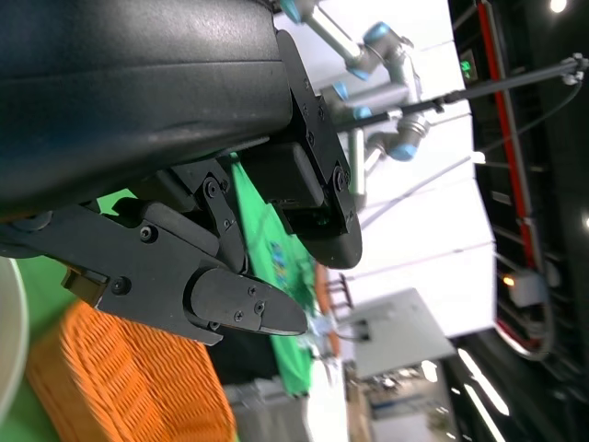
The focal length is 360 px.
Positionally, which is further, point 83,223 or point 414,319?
point 414,319

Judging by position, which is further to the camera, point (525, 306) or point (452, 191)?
point (525, 306)

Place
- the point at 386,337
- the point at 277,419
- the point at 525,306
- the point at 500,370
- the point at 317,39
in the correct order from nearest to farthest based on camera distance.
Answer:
the point at 277,419 < the point at 386,337 < the point at 317,39 < the point at 525,306 < the point at 500,370

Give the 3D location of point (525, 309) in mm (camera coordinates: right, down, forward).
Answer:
(3181, 1239, 5007)

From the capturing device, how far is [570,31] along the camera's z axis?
2.92 meters

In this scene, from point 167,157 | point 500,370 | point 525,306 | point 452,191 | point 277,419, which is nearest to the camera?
point 167,157

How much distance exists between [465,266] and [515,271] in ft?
10.14

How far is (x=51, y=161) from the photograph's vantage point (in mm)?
50

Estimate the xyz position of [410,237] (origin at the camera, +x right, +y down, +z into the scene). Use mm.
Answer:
(654, 90, 2127)

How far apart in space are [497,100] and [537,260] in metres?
1.96

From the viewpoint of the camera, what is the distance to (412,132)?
5.404 ft

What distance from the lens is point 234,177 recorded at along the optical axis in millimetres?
888

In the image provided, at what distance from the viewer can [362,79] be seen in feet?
5.39

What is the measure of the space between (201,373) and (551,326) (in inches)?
207.36

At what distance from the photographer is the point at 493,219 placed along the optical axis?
5.20 m

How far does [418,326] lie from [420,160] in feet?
3.23

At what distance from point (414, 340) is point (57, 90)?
58.69 inches

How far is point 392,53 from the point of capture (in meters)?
1.57

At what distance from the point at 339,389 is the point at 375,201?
1050mm

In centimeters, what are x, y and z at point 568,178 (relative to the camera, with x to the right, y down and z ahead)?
(261.5, -42.7, 345.8)

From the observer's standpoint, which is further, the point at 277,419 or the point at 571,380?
the point at 571,380

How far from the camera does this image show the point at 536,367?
17.834ft

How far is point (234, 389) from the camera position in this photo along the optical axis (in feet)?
3.35
